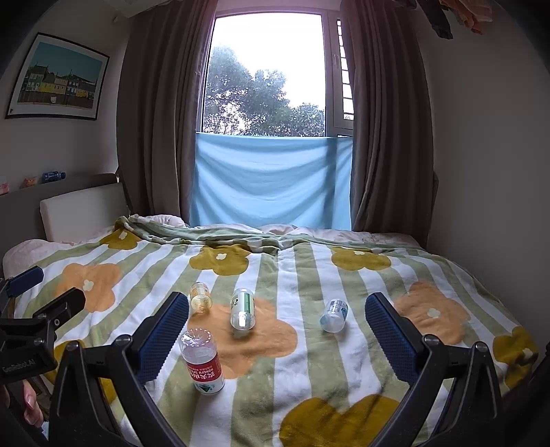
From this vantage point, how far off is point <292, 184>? 136.8 cm
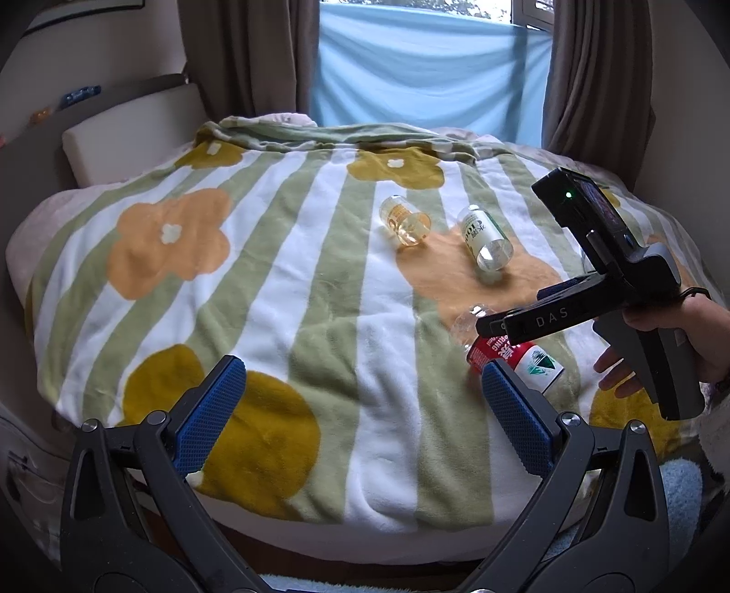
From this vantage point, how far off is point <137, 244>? 38.8 cm
